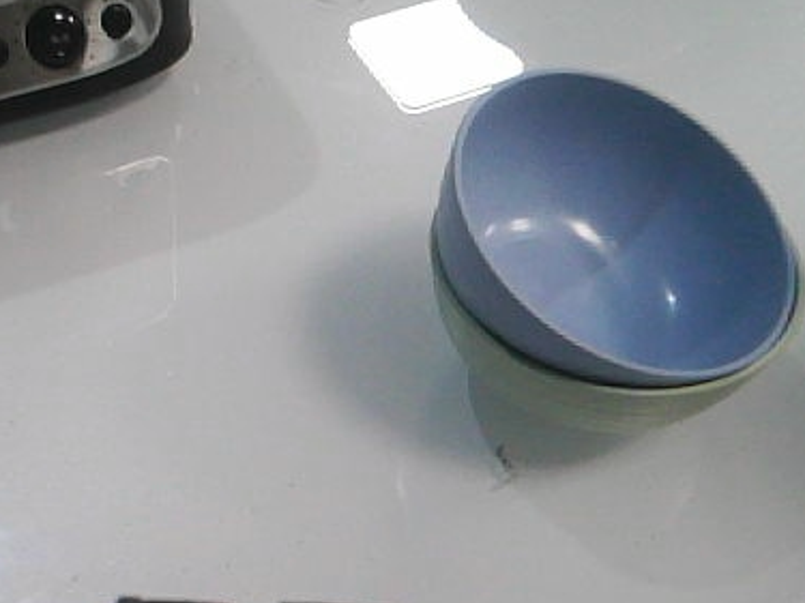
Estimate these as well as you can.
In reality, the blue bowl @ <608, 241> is 14cm wide.
